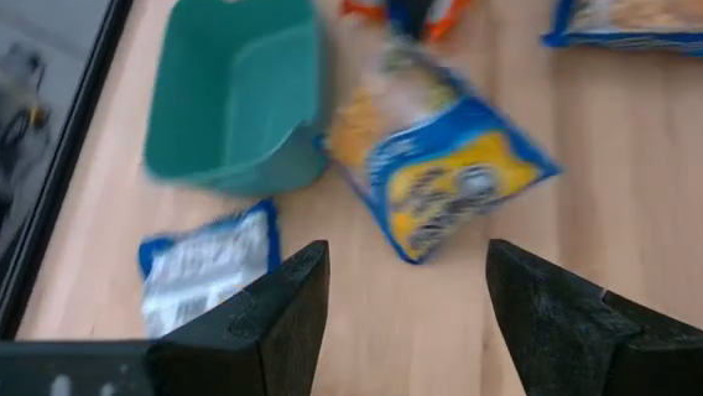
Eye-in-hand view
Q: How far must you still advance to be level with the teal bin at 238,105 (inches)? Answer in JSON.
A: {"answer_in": 12.7}
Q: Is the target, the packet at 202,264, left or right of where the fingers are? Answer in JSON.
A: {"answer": "left"}
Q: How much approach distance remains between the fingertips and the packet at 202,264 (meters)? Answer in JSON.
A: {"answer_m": 0.194}
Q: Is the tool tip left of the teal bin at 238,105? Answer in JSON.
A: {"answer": false}
